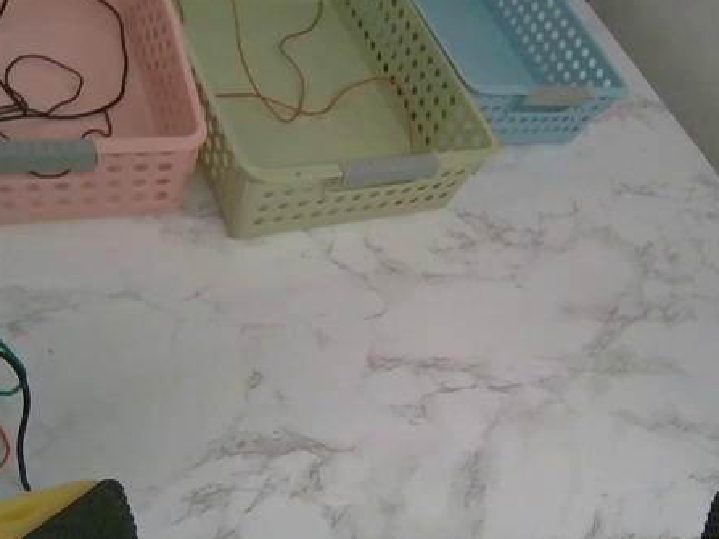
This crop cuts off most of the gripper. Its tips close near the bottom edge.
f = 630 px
Input: The pale green basket at pixel (345, 164): how far in front of the fingers, along the direction the hand points? Answer in a sentence.
Output: The pale green basket at pixel (345, 164) lies ahead of the gripper tips, along the gripper axis, by 341 millimetres.
Input: How far ahead along the tool axis is the pink basket at pixel (145, 164) from the TCP? Answer in a sentence.
Output: The remaining forward travel before the fingers are even with the pink basket at pixel (145, 164) is 306 millimetres.
Input: how far is the pale green basket at pixel (345, 164) off the gripper centerline, left or right? Answer in a sentence.
Output: The lateral offset of the pale green basket at pixel (345, 164) from the gripper fingertips is 52 millimetres to the left.
Input: Does reaching the pink basket at pixel (145, 164) mean moving the hand left or right? Answer in a sentence.
Output: In the photo, the pink basket at pixel (145, 164) is found to the left of the gripper.
